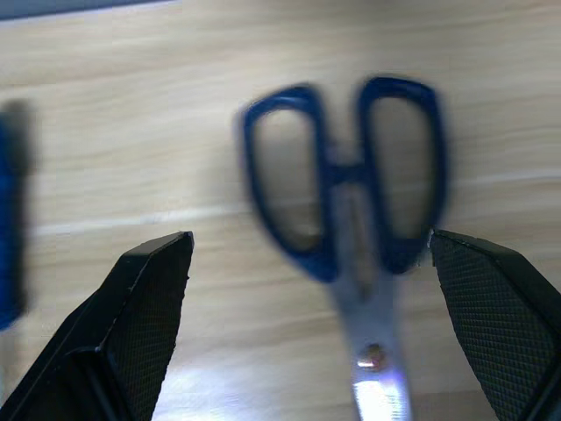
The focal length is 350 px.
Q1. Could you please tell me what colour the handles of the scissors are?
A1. The handles of the scissors are dark blue.

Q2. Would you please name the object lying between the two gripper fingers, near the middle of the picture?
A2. A pair of scissors

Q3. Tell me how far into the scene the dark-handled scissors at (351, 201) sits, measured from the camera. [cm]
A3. 14.3 cm.

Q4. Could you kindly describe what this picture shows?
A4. A slightly blurry view of blue-handled scissors lying on a light wood-grain surface between two black gripper fingers, with parts of other blue objects at the left and top edges.

